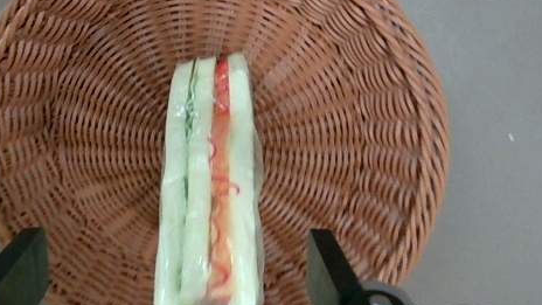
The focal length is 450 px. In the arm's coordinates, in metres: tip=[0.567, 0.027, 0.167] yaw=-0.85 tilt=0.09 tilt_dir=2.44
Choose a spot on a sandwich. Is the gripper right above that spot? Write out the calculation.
Sandwich: at (209, 191)
Going straight down, the gripper lands at: (204, 161)
Offset right in the image ~ 0.003 m
Offset up in the image ~ -0.013 m
Image right, in the arm's axes = (cos(yaw), sin(yaw)) = (cos(-0.85), sin(-0.85)) = (0.660, -0.751)
Image up, in the arm's axes = (-sin(yaw), cos(yaw)) = (0.751, 0.660)
Move = offset right * image right + offset up * image up = 0.003 * (0.660, -0.751) + (-0.013) * (0.751, 0.660) = (-0.008, -0.011) m
Goal = tip + move = (0.567, 0.027) + (-0.008, -0.011) = (0.559, 0.016) m
Distance to move = sqrt((-0.008)**2 + (-0.011)**2) = 0.014 m
Lined up (within 0.02 m)? 0.014 < 0.02, so yes
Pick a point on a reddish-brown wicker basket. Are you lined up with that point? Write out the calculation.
Reddish-brown wicker basket: at (71, 98)
Going straight down, the gripper lands at: (204, 161)
Offset right in the image ~ -0.103 m
Offset up in the image ~ 0.020 m
Image right, in the arm's axes = (cos(yaw), sin(yaw)) = (cos(-0.85), sin(-0.85)) = (0.660, -0.751)
Image up, in the arm's axes = (-sin(yaw), cos(yaw)) = (0.751, 0.660)
Move = offset right * image right + offset up * image up = -0.103 * (0.660, -0.751) + 0.020 * (0.751, 0.660) = (-0.053, 0.091) m
Goal = tip + move = (0.567, 0.027) + (-0.053, 0.091) = (0.514, 0.118) m
Distance to move = sqrt((-0.053)**2 + 0.091**2) = 0.105 m
Lined up (within 0.02 m)? 0.105 >= 0.02, so no
